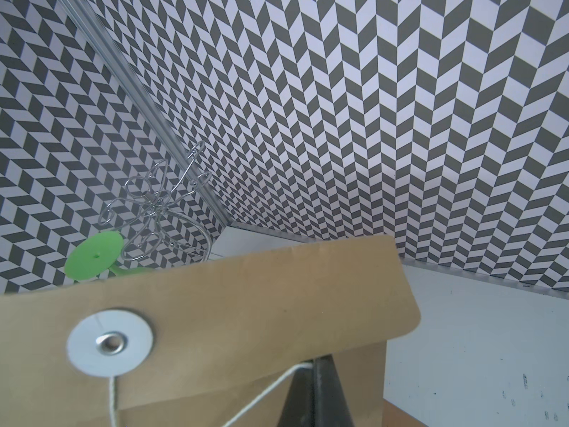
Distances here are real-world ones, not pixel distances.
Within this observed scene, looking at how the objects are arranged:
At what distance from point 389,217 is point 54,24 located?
2.401 feet

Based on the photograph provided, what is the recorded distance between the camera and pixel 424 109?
0.332 m

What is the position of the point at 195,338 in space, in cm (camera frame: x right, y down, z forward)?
(-2.8, 3.7, 7.6)

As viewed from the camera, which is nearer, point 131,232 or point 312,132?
point 312,132

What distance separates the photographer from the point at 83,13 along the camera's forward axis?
1.615ft

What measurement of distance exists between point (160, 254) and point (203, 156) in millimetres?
290

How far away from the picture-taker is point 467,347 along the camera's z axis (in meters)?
0.412

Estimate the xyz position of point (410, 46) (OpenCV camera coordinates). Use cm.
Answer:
(15.7, -19.4, 29.5)

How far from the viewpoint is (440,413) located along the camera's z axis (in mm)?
364

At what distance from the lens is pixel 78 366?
0.236 ft

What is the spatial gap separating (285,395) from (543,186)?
44.5 cm

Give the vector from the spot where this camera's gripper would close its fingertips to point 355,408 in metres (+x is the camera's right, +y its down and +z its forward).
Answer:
(0.020, 0.023, 0.004)

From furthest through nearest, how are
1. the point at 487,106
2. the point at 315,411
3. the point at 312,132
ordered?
the point at 312,132 → the point at 487,106 → the point at 315,411

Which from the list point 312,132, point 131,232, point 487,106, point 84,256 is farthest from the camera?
point 131,232

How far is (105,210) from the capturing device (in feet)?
1.911

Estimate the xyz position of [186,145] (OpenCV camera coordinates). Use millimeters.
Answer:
(-269, -174, 683)

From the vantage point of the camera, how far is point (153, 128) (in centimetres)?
64.8

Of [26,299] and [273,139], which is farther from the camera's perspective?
[273,139]

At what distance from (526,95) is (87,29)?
742 millimetres

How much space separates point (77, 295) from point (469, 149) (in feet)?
1.440

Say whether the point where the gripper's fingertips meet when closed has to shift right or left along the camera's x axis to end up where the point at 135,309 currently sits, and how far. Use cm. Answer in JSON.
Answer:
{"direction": "left", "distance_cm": 5.5}

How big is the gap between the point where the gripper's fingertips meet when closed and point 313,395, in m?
0.024

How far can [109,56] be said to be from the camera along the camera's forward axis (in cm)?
53.9

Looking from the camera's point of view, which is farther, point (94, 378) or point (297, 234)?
point (297, 234)

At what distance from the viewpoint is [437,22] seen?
0.269m

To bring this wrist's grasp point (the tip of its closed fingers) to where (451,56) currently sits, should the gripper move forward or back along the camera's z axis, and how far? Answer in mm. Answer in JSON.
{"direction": "forward", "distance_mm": 189}
